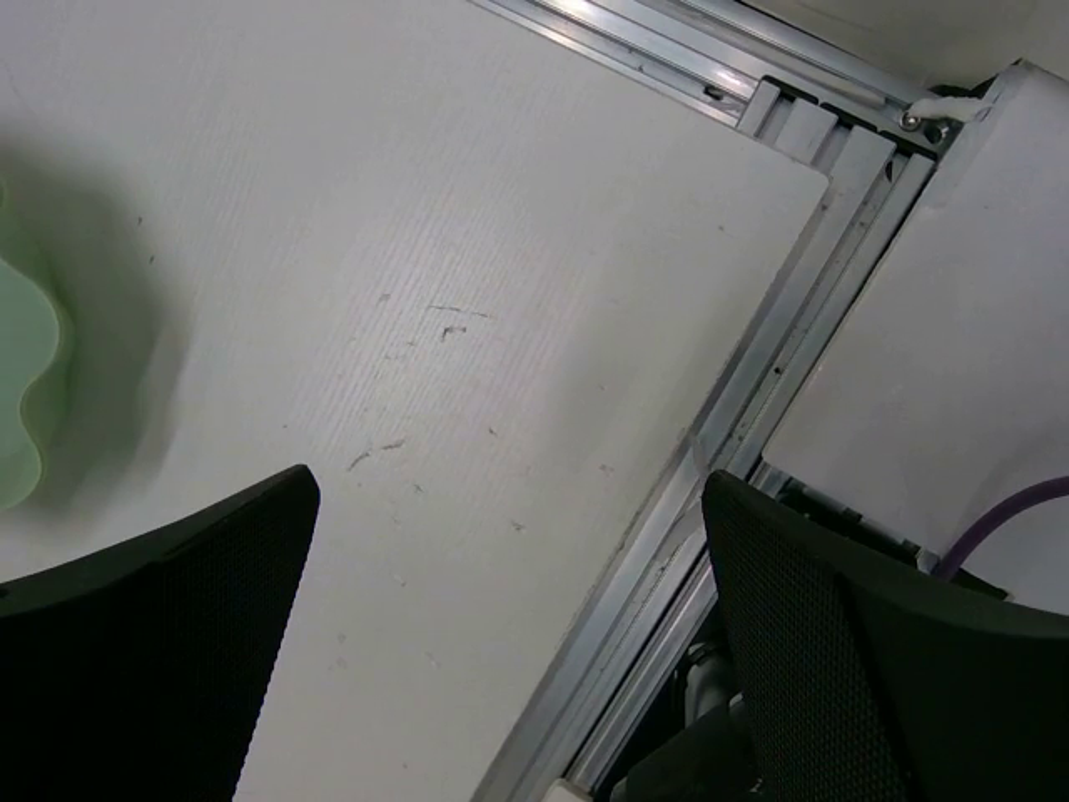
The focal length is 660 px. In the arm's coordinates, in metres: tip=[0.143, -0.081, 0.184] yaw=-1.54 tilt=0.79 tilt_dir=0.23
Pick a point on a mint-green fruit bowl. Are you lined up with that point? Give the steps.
Mint-green fruit bowl: pixel (35, 324)
Going straight down, the gripper lands at: (592, 405)
Error right in the picture: about -0.257 m
Error up in the picture: about 0.036 m
Picture right, in the arm's axes = (cos(yaw), sin(yaw)) = (cos(-1.54), sin(-1.54)) = (0.031, -1.000)
Picture up, in the arm's axes = (-sin(yaw), cos(yaw)) = (1.000, 0.031)
Move = error right * picture right + error up * picture up = -0.257 * (0.031, -1.000) + 0.036 * (1.000, 0.031) = (0.028, 0.258) m
Goal = tip + move = (0.143, -0.081) + (0.028, 0.258) = (0.171, 0.177) m
Length of the move = sqrt(0.028^2 + 0.258^2) = 0.260 m
Lined up (within 0.02 m)? 0.260 >= 0.02, so no
